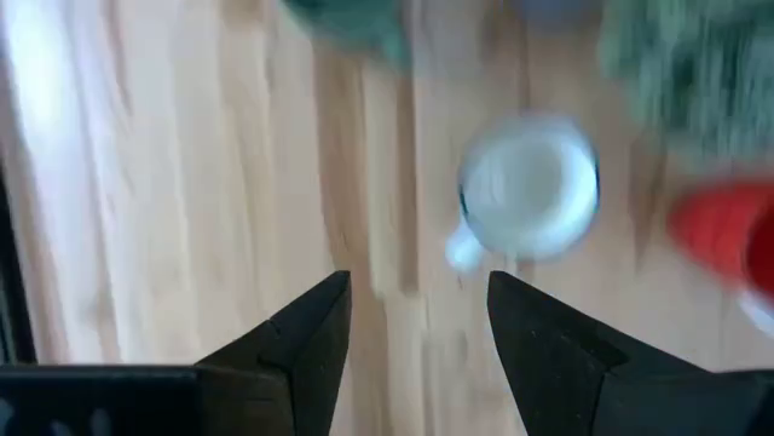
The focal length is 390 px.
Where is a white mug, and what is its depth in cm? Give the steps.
Location: (527, 171)
Endpoints: (460, 193), (598, 193)
Apparent size = 598 − 460 = 138 px
Physical size ≈ 8.4 cm
Depth = focal length × physical size ÷ apparent size = 390 × 8.4 ÷ 138 = 23.7 cm
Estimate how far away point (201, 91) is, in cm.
35.6
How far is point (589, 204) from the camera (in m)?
0.240
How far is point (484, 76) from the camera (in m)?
0.333
